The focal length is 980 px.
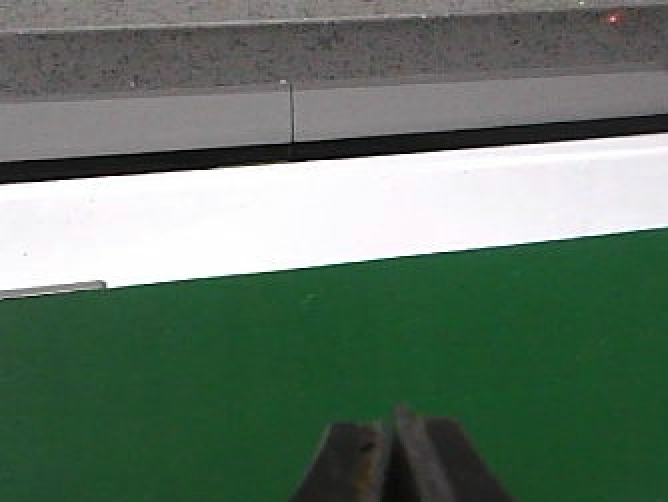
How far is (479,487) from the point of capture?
0.10 metres

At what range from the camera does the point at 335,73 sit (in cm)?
57.1

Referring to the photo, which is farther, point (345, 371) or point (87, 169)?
point (87, 169)

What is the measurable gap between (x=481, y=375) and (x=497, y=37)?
0.26m

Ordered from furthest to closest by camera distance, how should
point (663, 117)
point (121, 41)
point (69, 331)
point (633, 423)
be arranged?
point (663, 117) → point (121, 41) → point (69, 331) → point (633, 423)

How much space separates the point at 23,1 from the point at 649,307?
1.233 feet

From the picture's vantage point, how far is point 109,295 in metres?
0.41

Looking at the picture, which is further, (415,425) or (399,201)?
(399,201)

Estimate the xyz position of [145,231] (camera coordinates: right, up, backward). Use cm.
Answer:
(-10.5, 1.1, -55.4)

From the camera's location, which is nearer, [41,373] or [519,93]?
[41,373]

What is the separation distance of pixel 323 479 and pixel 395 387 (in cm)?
27.2

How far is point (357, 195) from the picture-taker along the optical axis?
58.2cm

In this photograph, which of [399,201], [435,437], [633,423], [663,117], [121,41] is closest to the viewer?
[435,437]

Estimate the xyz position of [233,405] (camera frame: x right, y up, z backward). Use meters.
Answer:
(-0.038, -0.057, -0.368)

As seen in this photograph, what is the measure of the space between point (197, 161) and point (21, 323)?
224 millimetres

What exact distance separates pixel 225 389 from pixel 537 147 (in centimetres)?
32.4

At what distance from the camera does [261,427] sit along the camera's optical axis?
360 mm

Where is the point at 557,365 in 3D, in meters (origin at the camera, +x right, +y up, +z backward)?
(0.088, -0.045, -0.382)

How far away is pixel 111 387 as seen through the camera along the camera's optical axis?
1.232 ft

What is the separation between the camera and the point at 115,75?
1.817 feet

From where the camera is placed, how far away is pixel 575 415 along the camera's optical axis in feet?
1.19

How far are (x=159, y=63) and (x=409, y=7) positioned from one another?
0.14 m

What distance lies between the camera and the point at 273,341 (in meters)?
0.39
